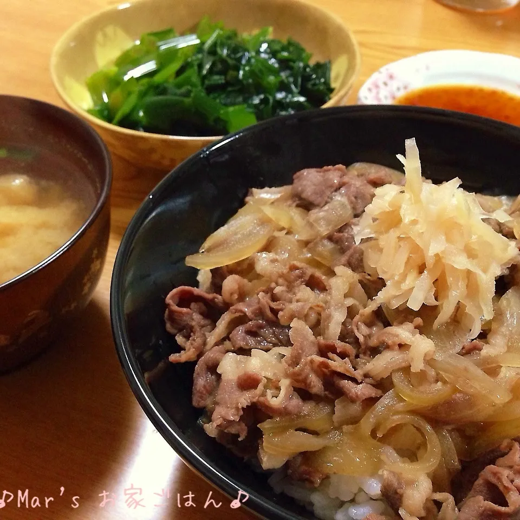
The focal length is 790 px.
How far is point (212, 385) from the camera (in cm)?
24.2
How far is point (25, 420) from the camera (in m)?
0.27
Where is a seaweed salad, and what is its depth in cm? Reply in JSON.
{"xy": [208, 82], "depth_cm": 38.4}
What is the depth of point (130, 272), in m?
0.25
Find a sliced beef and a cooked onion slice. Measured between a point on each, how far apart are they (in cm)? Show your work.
Sliced beef: at (192, 319), depth ≈ 25.8 cm
Cooked onion slice: at (234, 240), depth ≈ 27.4 cm
Difference across the image ≈ 3.0 cm
Depth difference = 27.4 − 25.8 = 1.6 cm
Distance = √(difference across the image² + depth difference²) = √(3.0² + 1.6²) = 3.4 cm
